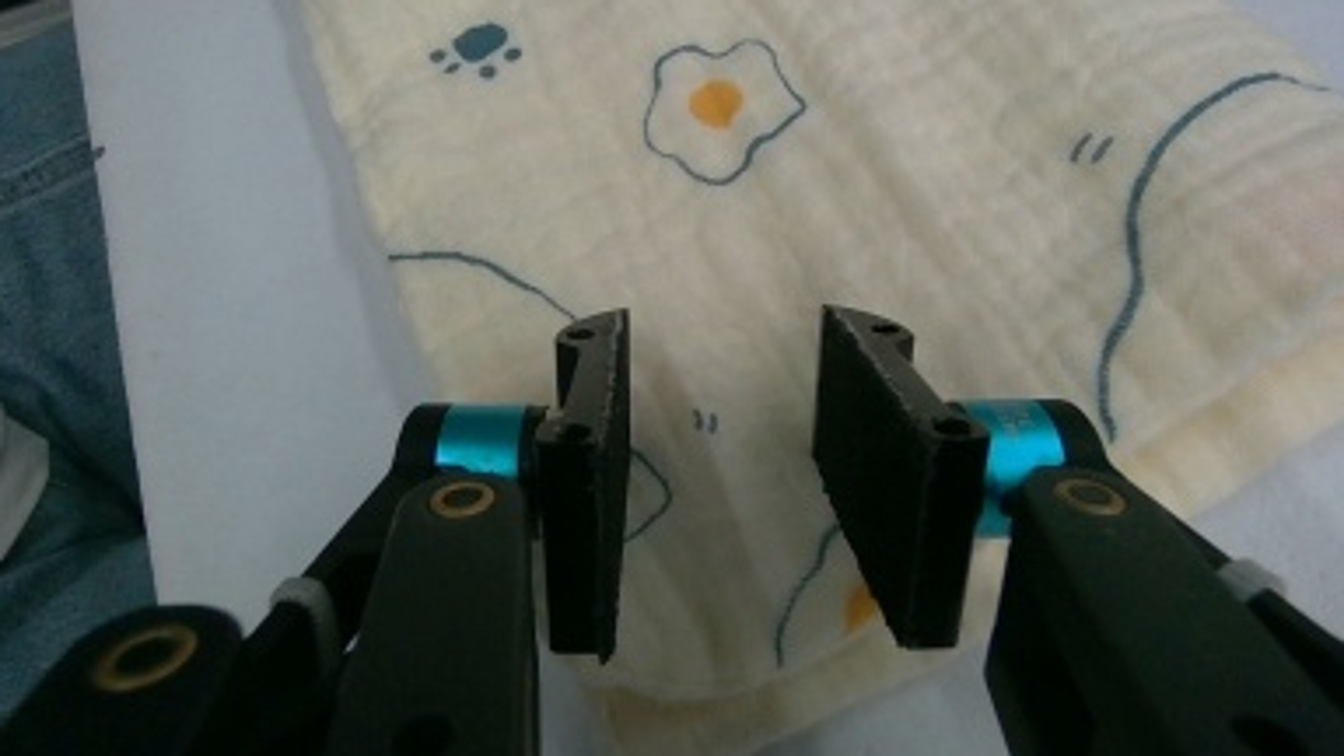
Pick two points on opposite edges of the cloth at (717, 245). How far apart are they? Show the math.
Real size ~ 15.5 cm
Endpoints: (436, 379), (1227, 3)
Apparent size = sqrt((1227 - 436)**2 + (379 - 3)**2) = 876 px
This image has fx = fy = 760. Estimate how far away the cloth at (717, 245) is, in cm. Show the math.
Distance from the camera = focal length * real size / apparent size = 760 * 15.5 / 876 = 13.4 cm
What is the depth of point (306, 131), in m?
0.153
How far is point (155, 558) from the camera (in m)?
0.118
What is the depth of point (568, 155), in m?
0.141
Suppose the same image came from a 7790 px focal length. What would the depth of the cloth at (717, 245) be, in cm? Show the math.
Distance from the camera = focal length * real size / apparent size = 7790 * 15.5 / 876 = 137.8 cm
